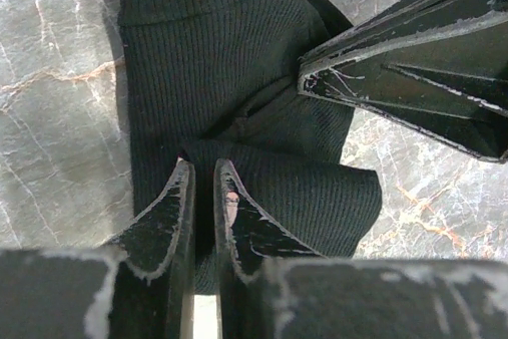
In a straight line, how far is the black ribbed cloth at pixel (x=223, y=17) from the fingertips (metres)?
Close to 0.055 m.
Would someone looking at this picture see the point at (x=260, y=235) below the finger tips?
Yes.
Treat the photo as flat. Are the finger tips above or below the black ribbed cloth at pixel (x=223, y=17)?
In the photo, the finger tips are below the black ribbed cloth at pixel (x=223, y=17).
